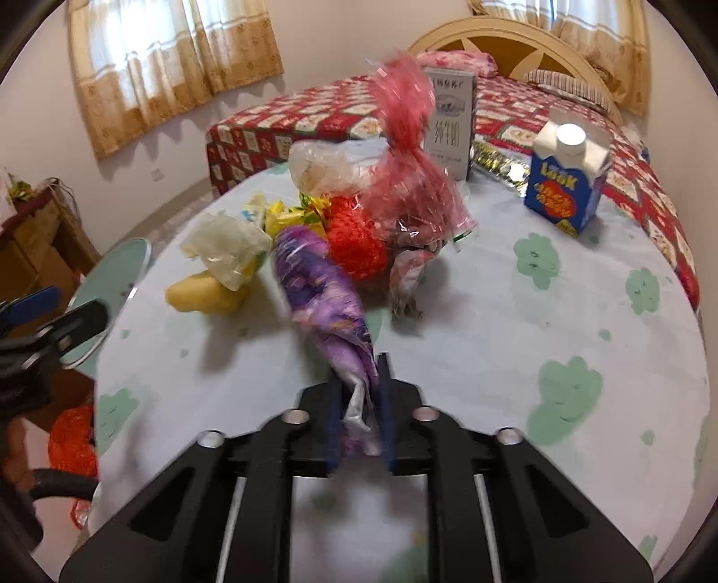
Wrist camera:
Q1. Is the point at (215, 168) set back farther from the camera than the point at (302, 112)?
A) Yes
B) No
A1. A

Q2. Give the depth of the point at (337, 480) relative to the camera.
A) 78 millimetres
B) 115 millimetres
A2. B

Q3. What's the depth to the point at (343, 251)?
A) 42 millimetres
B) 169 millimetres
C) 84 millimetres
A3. B

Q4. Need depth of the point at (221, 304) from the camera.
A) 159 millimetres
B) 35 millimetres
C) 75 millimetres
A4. A

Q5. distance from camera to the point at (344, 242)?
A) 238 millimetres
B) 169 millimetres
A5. B

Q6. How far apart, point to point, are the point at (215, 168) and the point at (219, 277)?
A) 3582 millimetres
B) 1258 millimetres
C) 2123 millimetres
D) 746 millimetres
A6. B

